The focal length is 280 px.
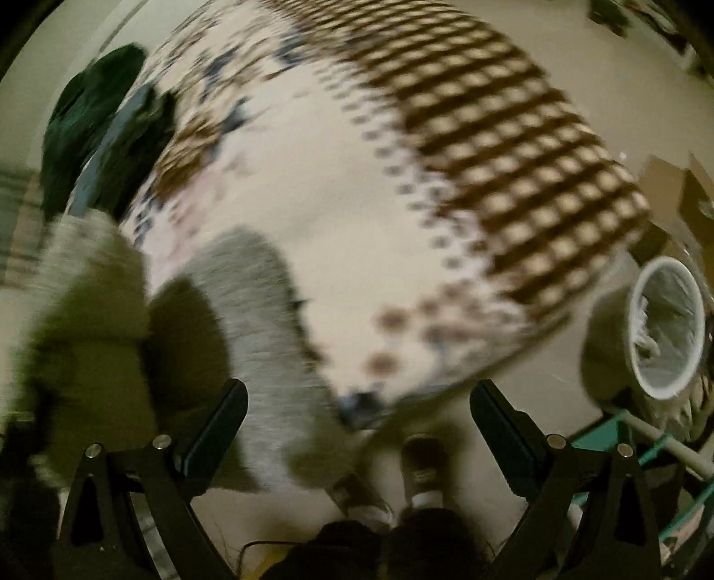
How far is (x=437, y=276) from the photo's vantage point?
0.814 feet

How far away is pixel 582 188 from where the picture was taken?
0.201 metres

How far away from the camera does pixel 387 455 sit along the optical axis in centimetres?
62.0

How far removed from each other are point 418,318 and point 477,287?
0.061 metres

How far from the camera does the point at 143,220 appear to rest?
38.1cm

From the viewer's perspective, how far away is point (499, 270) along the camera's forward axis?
229 millimetres

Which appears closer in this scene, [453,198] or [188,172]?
[453,198]

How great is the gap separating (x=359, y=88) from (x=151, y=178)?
0.410 meters

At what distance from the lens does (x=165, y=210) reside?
361mm

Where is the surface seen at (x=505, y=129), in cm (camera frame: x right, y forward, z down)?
(15.3, 22.5, -16.8)

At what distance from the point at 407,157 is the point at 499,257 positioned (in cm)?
13.4

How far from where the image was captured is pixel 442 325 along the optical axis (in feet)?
0.794

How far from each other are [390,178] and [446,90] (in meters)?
0.130

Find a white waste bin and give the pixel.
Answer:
[665,330]

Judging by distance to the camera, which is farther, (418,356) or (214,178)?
(214,178)

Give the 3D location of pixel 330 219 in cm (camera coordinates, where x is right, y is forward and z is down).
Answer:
(-2.7, 28.0, -7.2)

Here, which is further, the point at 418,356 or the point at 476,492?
the point at 476,492

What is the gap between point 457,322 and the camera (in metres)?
0.238

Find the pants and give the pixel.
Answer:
(259, 312)
